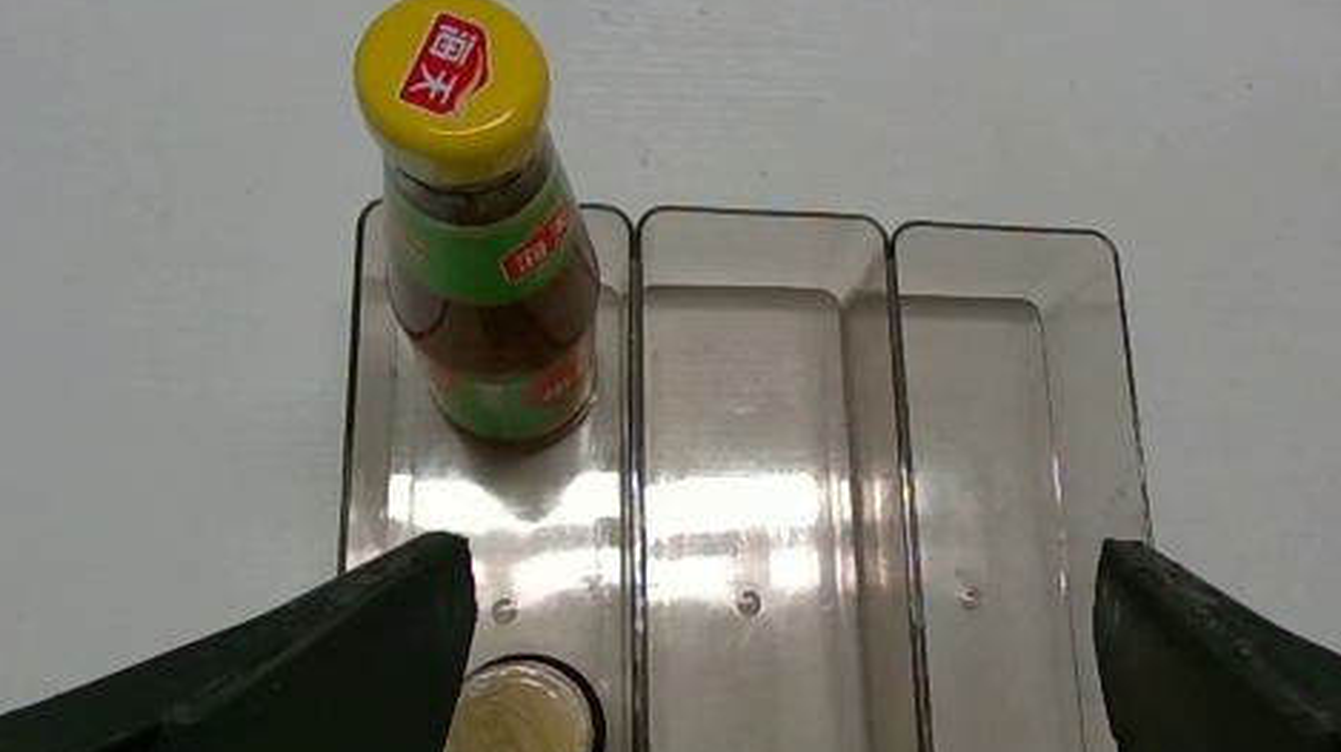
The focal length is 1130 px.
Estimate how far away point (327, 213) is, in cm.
37.6
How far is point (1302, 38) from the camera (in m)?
0.48
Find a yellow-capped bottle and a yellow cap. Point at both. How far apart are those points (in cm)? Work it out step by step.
Yellow-capped bottle: at (493, 267), depth ≈ 23.7 cm
Yellow cap: at (450, 72), depth ≈ 19.4 cm
Offset in the image plane ≈ 2.8 cm
Depth offset = 23.7 − 19.4 = 4.3 cm
Distance = √(offset in the image plane² + depth offset²) = √(2.8² + 4.3²) = 5.1 cm
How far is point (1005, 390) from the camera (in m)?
0.41
